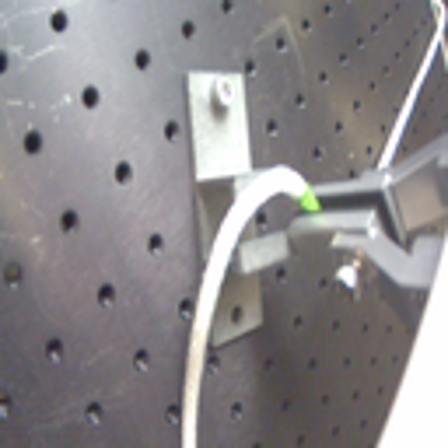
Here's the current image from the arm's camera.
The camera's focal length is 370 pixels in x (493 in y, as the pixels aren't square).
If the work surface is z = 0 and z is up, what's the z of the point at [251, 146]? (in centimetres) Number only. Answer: 0.0
